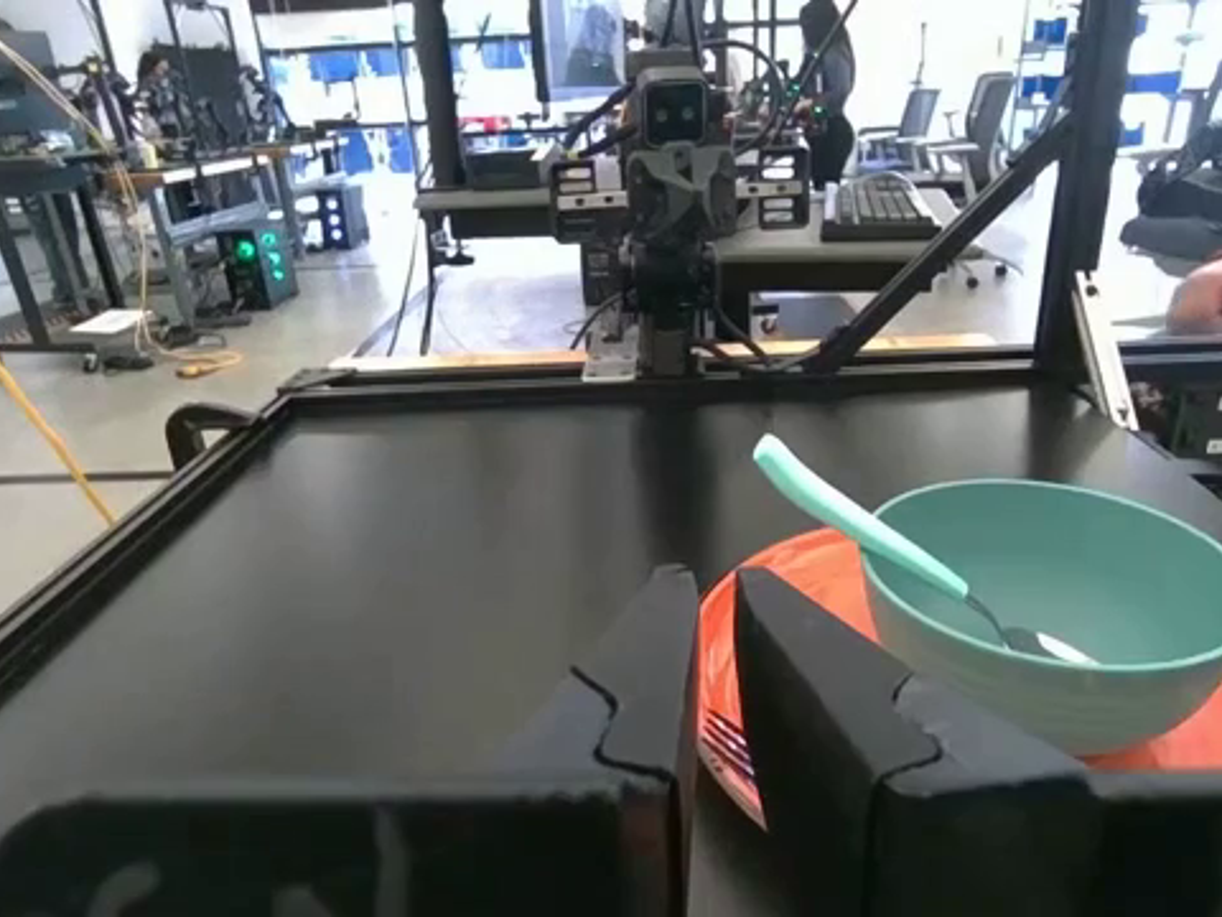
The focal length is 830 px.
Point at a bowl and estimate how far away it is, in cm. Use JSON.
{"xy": [1090, 571], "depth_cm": 38.4}
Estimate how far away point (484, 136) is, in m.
1.170
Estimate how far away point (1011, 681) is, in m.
0.293
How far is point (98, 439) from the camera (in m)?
2.988
